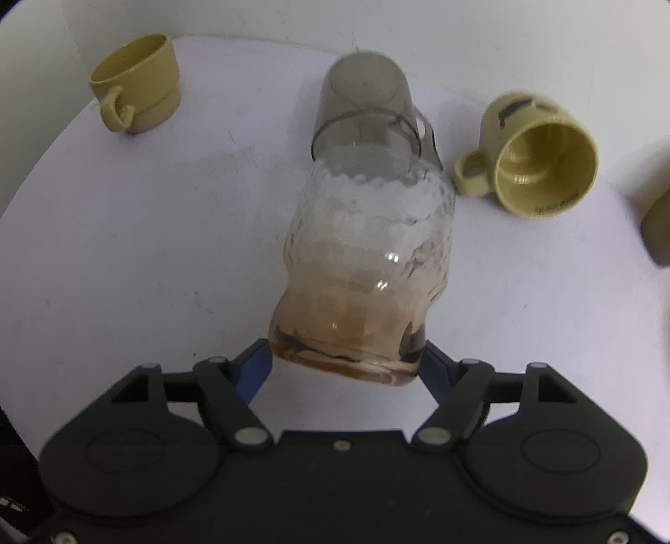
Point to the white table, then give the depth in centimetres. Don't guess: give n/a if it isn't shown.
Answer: (146, 250), 18 centimetres
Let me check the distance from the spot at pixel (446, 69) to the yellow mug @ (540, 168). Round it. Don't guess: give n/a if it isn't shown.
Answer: roughly 14 centimetres
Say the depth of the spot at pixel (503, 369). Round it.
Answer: The spot at pixel (503, 369) sits about 17 centimetres away.
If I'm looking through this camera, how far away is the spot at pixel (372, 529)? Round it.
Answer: Approximately 4 centimetres.
